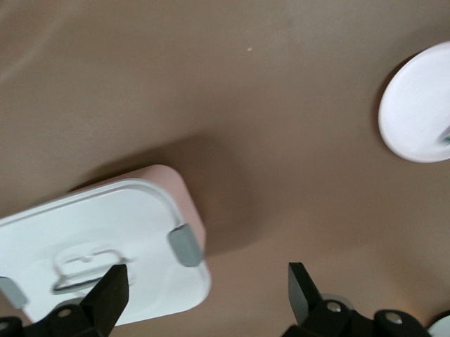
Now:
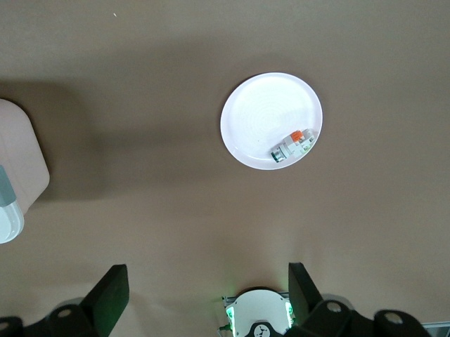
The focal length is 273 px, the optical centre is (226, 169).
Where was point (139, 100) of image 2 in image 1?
[284, 126]
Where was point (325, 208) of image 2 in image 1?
out of view
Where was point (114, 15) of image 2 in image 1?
[249, 49]
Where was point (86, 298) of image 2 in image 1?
on the gripper
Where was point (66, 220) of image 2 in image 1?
[222, 273]
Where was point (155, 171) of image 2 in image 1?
[309, 197]
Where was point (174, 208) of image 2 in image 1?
[335, 232]
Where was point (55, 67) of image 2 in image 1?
[198, 119]
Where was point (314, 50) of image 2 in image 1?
out of view
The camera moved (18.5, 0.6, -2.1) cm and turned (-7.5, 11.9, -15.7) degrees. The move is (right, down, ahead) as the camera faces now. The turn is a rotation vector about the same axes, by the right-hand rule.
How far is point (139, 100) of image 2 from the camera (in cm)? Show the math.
Match in image 1: (284, 126)
Lens distortion: small
Without the rotation = (284, 126) rotated by (7.5, -11.9, 15.7) degrees = (242, 100)
Disparity in x = 242 - 139 = 103 px
Pixels from centre = 242 - 226 = 16 px
Depth = (focal length * move right - pixels from centre * move ahead) / disparity = (273 * 18.5 - 16 * (-2.1)) / 103 = (5050.5 - (-33.6)) / 103 = 5084.1 / 103 = 49.4 cm
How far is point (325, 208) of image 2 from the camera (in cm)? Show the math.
Match in image 1: out of view, so can't triangulate
Estimated depth: about 60.7 cm
